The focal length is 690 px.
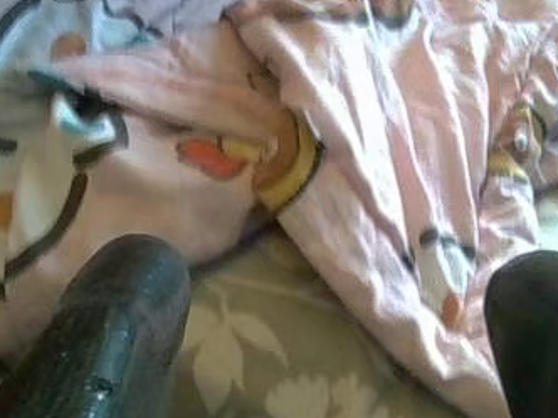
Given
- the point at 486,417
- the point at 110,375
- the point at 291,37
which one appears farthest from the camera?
the point at 291,37

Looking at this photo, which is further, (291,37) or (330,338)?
(291,37)

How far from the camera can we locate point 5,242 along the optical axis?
0.388 m

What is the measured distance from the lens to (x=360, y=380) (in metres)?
0.365

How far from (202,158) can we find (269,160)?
49 millimetres

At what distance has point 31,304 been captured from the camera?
1.250ft

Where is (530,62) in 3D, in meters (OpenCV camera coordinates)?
(0.196, -0.114, 0.530)

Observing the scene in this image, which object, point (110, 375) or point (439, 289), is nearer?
point (110, 375)

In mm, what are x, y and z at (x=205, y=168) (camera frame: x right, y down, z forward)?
(-44, -23, 410)

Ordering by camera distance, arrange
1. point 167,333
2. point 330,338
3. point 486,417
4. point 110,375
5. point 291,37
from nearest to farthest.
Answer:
point 110,375 → point 167,333 → point 486,417 → point 330,338 → point 291,37

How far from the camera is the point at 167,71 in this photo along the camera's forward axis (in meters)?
0.477

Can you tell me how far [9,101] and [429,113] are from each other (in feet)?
0.914

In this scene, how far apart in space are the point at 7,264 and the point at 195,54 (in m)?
0.206

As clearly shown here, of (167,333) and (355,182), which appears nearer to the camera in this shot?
(167,333)

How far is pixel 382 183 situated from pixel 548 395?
32.7cm

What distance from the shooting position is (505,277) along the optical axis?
0.098m

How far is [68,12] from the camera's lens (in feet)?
1.630

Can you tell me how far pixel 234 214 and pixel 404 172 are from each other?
0.112 metres

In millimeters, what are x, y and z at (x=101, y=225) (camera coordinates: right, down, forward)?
(-101, 10, 389)

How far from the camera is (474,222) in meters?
0.434

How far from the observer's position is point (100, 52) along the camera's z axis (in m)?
0.473

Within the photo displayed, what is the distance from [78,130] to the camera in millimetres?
416

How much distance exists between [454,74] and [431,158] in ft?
0.381
